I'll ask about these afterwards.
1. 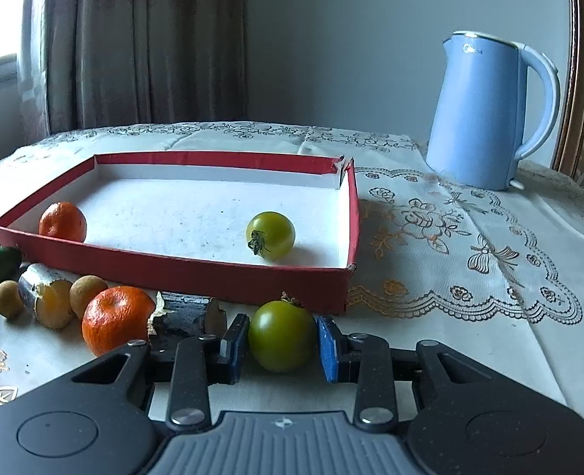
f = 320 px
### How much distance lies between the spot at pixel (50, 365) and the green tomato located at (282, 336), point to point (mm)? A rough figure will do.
138 mm

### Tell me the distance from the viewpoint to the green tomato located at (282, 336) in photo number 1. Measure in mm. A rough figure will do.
122 mm

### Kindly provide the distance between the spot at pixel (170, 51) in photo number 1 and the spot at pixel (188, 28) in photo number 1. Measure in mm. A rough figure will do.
195 mm

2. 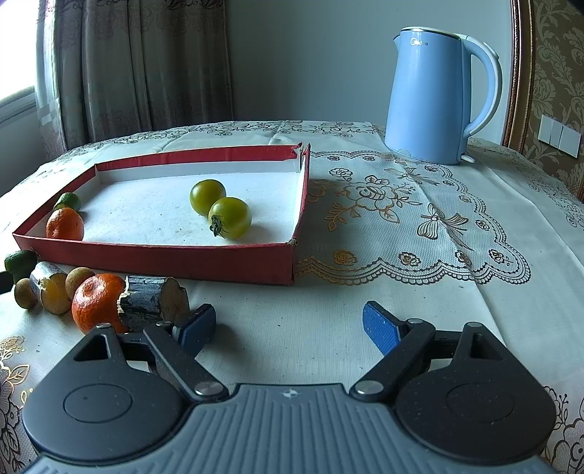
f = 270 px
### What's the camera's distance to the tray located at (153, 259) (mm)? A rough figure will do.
170 mm

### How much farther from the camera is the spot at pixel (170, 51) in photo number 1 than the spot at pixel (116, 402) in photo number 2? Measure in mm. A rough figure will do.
856 mm

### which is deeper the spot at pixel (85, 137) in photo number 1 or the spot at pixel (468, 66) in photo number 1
the spot at pixel (85, 137) in photo number 1

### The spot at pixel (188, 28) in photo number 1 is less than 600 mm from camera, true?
no

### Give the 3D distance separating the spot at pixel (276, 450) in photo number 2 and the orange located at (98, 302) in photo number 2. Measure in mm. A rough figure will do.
141 mm

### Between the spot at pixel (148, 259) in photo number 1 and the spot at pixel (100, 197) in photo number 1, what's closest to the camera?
the spot at pixel (148, 259) in photo number 1

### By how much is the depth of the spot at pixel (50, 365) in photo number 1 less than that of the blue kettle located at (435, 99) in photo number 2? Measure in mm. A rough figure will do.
206 mm

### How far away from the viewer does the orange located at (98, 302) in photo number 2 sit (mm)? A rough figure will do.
128 mm

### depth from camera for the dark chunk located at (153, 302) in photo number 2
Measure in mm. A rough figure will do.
132 mm

